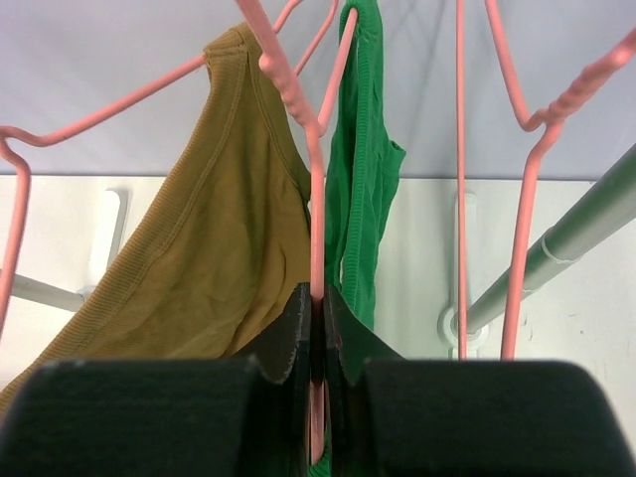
(1) depth check: the spot at <204, 142> beyond the spot at <295, 351>? Return a boolean.
Solution: true
(2) Estimate the distance between the camera and the spot at <44, 97>.
Solution: roughly 464mm
(3) Find the distance between the spot at <81, 325> and the camera.
Solution: roughly 194mm
